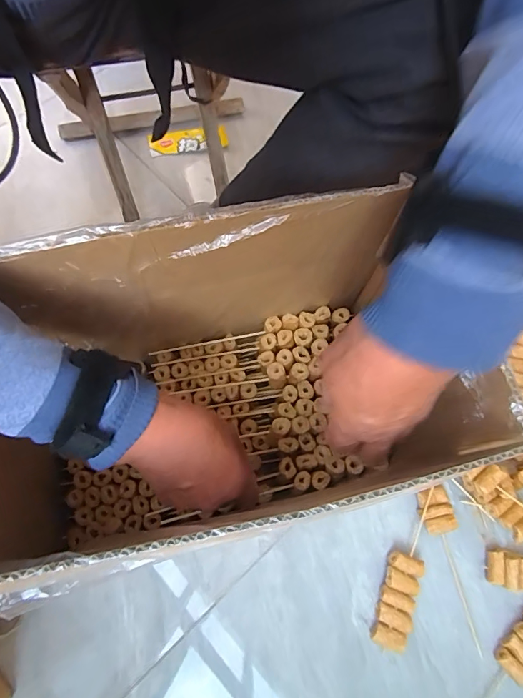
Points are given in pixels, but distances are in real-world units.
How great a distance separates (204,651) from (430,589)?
275mm

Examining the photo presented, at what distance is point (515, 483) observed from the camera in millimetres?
520

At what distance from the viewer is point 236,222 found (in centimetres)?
29.8

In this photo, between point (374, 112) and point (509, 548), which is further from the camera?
point (509, 548)

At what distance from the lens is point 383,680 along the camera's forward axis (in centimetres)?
48.2

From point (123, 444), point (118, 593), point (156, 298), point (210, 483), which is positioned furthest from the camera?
point (118, 593)

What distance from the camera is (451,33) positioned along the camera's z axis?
0.25 meters

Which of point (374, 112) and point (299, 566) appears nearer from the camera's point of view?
point (374, 112)

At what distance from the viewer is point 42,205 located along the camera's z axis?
68.7cm

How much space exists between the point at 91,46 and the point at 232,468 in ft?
1.18

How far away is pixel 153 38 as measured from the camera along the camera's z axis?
34.7 centimetres

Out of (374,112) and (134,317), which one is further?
(134,317)

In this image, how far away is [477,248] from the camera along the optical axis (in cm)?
19.1

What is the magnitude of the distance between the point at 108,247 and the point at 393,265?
189 millimetres

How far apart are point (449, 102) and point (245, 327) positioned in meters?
0.28

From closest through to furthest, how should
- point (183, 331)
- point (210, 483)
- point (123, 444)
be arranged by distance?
point (123, 444)
point (210, 483)
point (183, 331)

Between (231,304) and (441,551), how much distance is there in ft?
1.31

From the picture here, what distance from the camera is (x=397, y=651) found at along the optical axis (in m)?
0.48

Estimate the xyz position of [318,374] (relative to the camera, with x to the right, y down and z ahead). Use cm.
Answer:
(6.1, 2.7, 45.9)

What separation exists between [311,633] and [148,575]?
0.657 ft

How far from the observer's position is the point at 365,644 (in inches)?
19.40

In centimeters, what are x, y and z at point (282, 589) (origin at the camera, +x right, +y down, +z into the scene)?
(2.5, 28.5, 50.3)

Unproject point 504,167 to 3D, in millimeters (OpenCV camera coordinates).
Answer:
(105, -78, 183)
